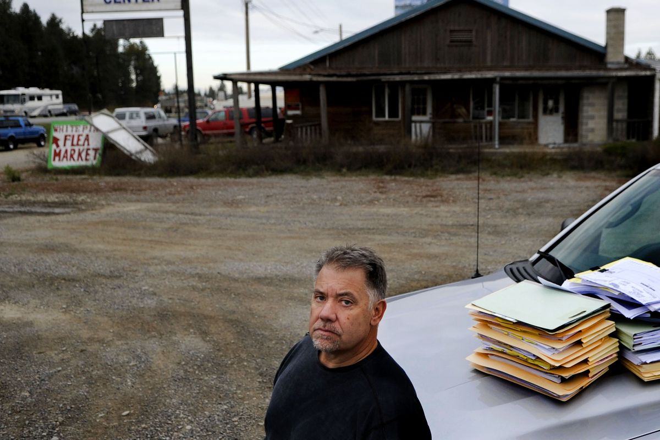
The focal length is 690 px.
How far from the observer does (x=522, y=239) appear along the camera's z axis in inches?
414

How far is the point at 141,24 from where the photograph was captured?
77.7 ft

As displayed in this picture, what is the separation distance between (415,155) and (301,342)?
18.2 m

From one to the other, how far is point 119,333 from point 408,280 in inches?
132

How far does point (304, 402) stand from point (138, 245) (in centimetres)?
856

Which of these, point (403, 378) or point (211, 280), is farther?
point (211, 280)

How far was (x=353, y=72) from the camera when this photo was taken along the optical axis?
26312mm

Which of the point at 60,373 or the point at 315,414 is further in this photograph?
the point at 60,373

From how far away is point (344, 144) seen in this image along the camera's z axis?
22.6 m

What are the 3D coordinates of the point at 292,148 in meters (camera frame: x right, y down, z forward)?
(-1.15, -2.23, 21.48)

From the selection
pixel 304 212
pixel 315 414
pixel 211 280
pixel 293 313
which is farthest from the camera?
pixel 304 212

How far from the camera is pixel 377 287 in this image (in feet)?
7.82

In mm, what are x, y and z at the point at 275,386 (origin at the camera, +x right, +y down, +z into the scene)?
(-199, 606, 2510)

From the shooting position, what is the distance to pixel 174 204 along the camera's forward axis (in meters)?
14.8

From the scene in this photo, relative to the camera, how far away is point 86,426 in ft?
15.1

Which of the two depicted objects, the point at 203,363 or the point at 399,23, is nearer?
the point at 203,363

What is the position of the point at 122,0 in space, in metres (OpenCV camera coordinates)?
(-7.04, -7.46, 23.53)

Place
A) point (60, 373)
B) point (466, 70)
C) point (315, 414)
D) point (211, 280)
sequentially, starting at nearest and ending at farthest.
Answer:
point (315, 414)
point (60, 373)
point (211, 280)
point (466, 70)

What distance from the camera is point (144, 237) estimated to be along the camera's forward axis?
11.1 meters

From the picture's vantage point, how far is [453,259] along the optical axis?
30.0 ft

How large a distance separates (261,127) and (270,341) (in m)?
22.2

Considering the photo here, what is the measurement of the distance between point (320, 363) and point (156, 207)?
12.5m

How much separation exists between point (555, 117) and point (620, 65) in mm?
3021
